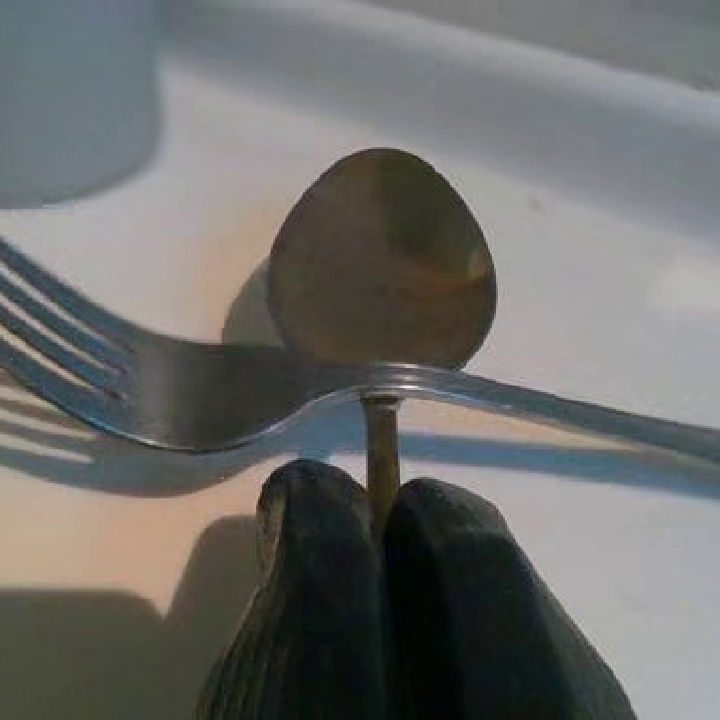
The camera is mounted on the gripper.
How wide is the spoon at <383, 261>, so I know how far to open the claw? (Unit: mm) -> 42 mm
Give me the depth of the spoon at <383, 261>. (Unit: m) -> 0.142 m
